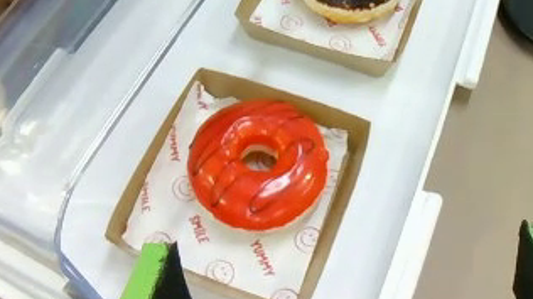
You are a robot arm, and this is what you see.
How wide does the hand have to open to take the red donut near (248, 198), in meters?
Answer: 0.089 m
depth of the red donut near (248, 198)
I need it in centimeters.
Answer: 36.7 cm
